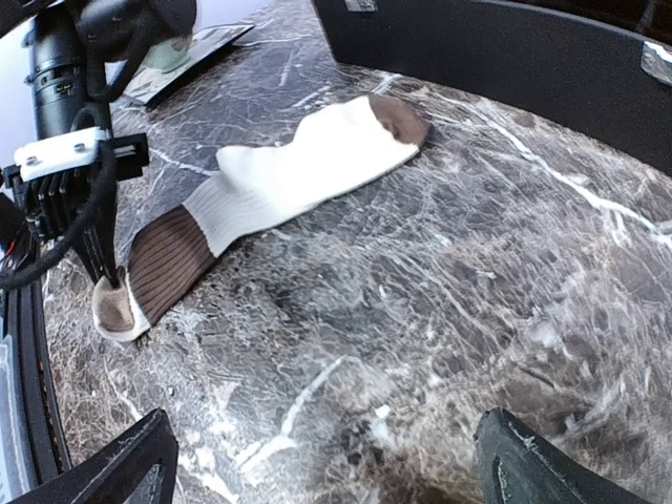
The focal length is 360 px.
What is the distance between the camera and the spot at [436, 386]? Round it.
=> 5 in
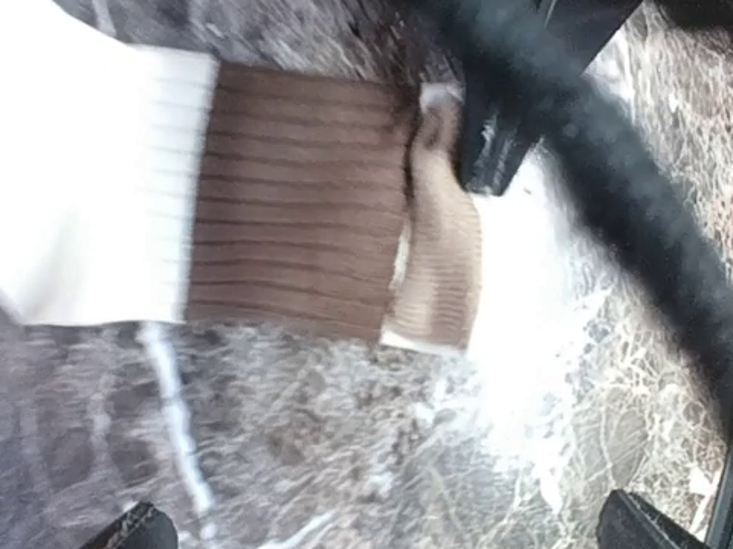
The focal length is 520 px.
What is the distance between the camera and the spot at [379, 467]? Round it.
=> 6 in
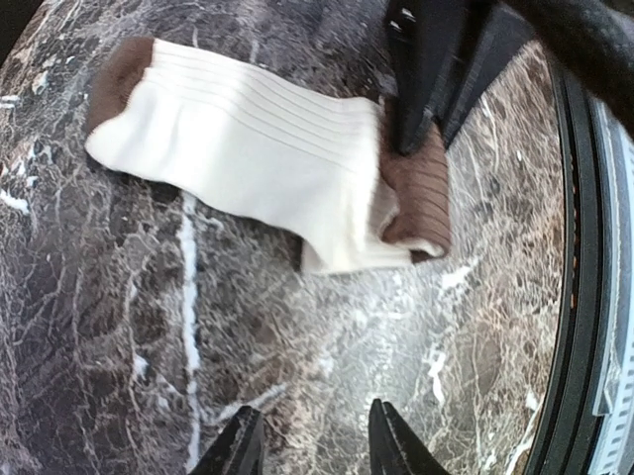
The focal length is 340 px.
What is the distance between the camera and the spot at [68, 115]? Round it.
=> 6 in
